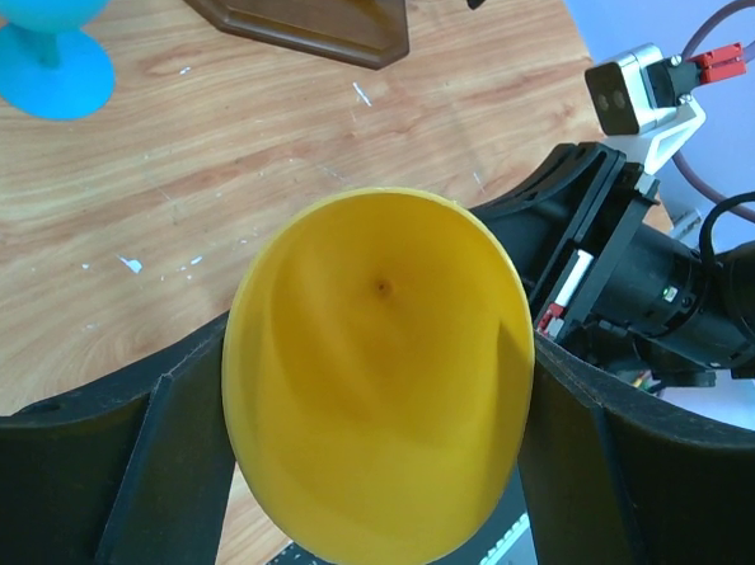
Q: The yellow bowl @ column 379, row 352 — depth (centimeters)? A rough figure will do. Format: JSON
A: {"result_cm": 16}
Q: Which way should the end effector shift to line up with the blue goblet, left or right? Format: JSON
A: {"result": "left"}
